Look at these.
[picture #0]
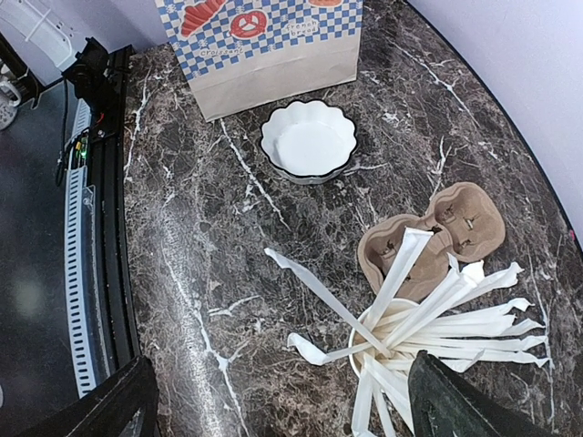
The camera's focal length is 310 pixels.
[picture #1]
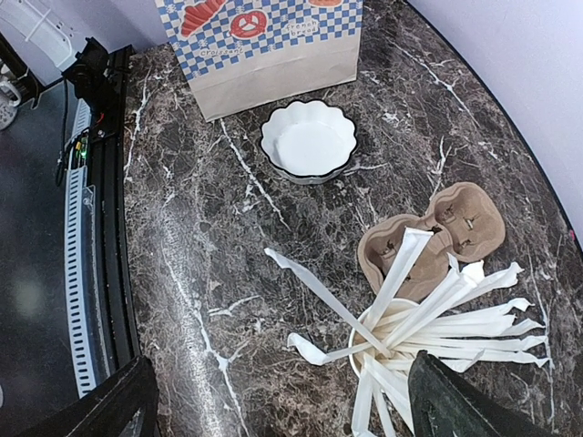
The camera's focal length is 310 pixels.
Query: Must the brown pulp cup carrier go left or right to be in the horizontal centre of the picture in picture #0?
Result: left
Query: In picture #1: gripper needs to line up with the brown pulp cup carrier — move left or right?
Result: right
